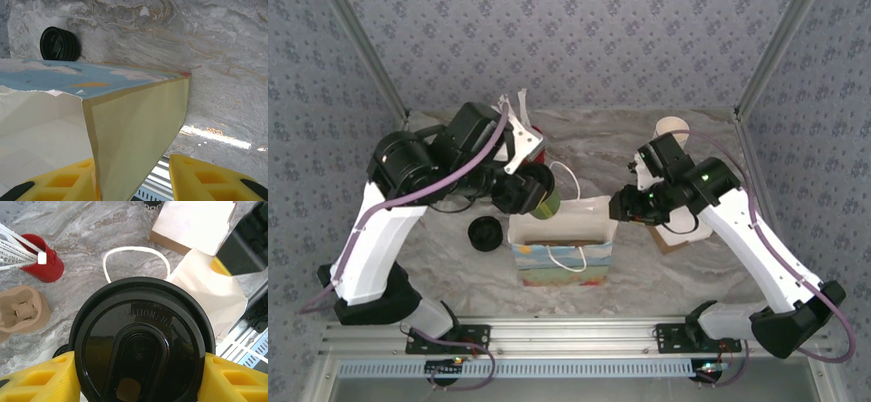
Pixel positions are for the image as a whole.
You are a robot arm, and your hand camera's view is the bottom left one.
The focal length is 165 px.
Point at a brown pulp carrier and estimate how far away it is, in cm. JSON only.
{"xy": [21, 309], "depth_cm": 42.4}
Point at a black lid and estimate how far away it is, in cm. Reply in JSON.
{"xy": [142, 343], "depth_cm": 8.6}
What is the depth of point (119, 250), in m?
0.530
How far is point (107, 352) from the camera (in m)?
0.087
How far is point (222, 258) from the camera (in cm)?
20.7
